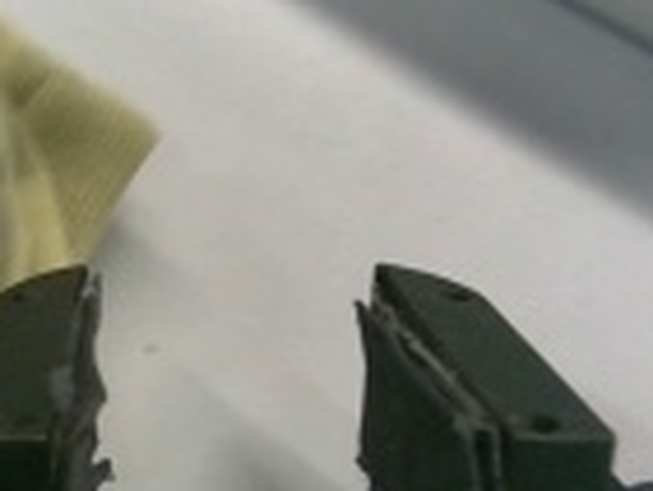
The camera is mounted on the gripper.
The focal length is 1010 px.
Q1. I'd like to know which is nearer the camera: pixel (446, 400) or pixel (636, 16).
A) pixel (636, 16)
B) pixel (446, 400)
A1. B)

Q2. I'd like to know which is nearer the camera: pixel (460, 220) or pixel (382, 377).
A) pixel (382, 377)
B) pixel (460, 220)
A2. A)

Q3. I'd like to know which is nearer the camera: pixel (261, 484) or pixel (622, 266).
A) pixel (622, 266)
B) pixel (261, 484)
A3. B)

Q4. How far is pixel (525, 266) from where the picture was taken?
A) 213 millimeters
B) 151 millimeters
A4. B)

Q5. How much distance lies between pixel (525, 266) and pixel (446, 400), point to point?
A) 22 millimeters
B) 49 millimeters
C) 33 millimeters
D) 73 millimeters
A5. D)

